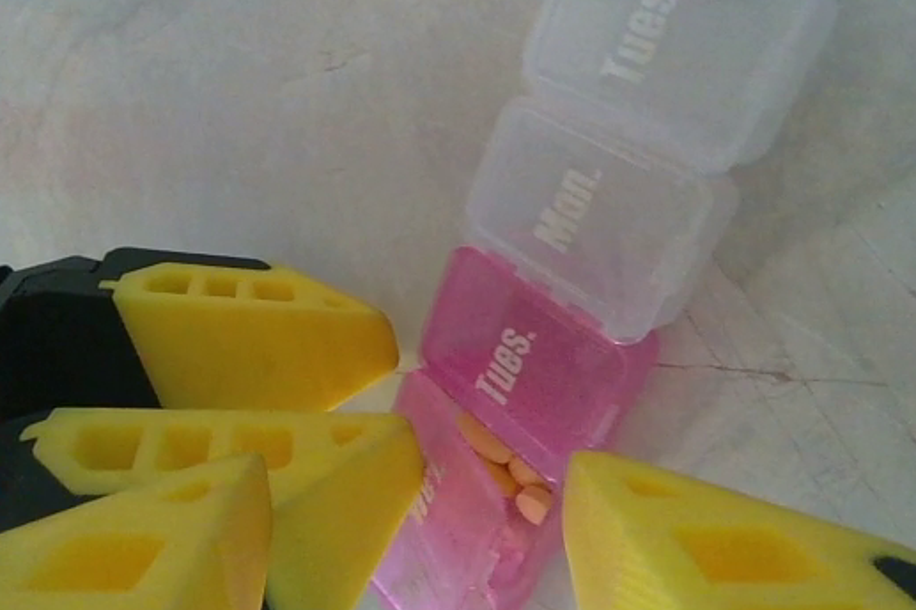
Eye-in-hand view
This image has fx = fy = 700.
TCP lateral offset to the pill box near (x=686, y=43) = right: 41 millimetres
fingertips to the pink lid near (x=521, y=359) = 37 millimetres
Gripper-view vertical move to the pill box near (x=686, y=43) = up
the pill box near (x=686, y=43) forward distance from tips along the gripper's axis = 37 millimetres
